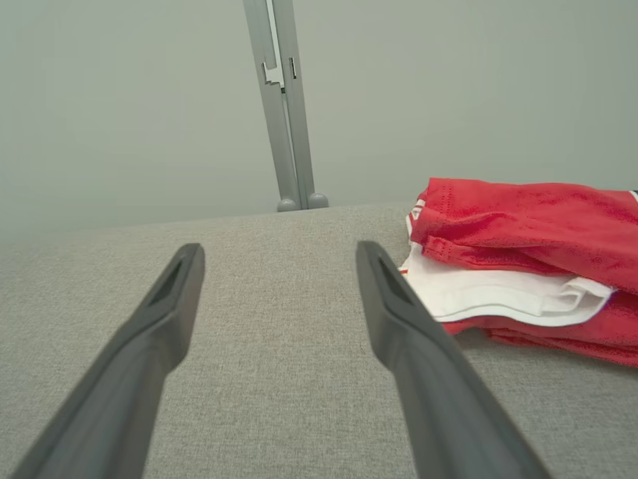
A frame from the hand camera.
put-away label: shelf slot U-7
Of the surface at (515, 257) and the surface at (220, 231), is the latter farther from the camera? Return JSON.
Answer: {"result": true}
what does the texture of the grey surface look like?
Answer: finely speckled, like woven cloth
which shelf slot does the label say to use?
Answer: the label says to use shelf slot U-7.
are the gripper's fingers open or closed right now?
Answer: the gripper is open, with a clear gap between its fingers.
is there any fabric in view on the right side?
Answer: yes, there is
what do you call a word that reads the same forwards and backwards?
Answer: a palindrome
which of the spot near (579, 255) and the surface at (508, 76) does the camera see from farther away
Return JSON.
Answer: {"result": "surface at (508, 76)"}
